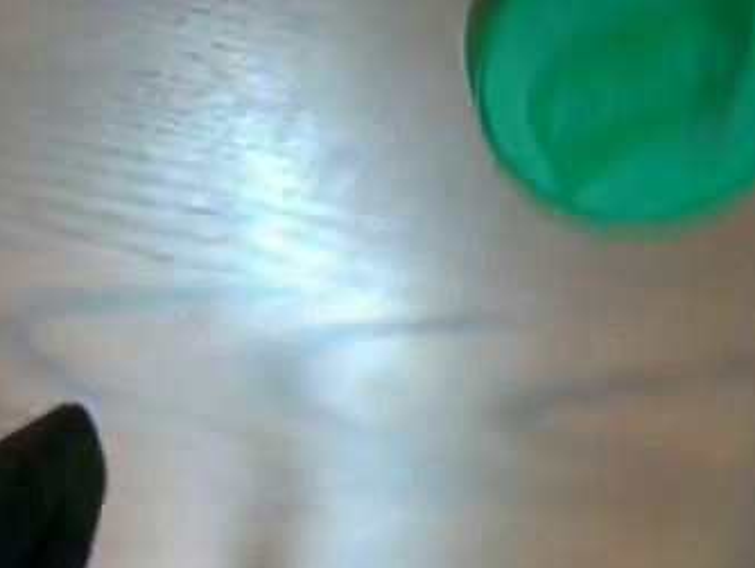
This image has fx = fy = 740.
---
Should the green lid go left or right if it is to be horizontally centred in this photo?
left

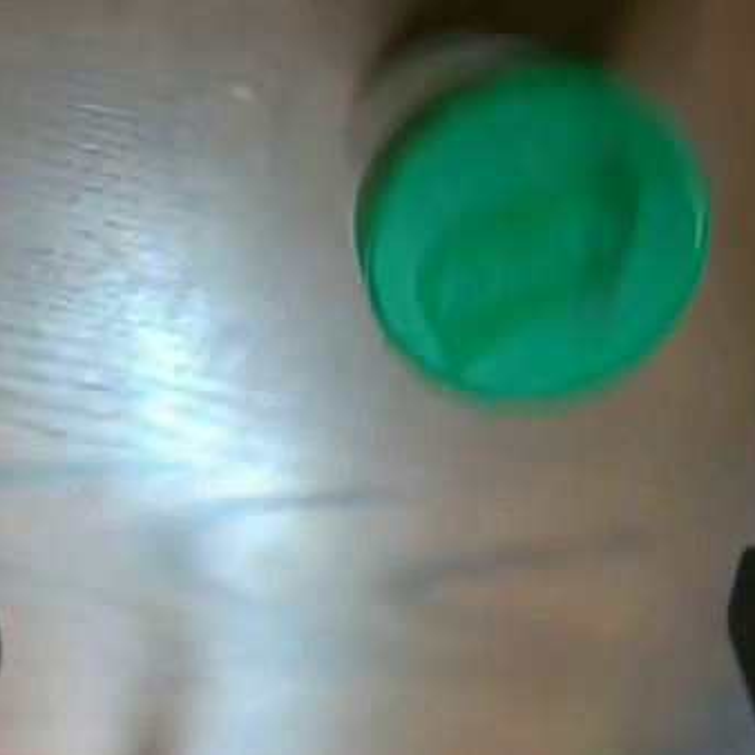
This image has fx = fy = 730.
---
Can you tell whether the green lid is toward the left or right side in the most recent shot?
right

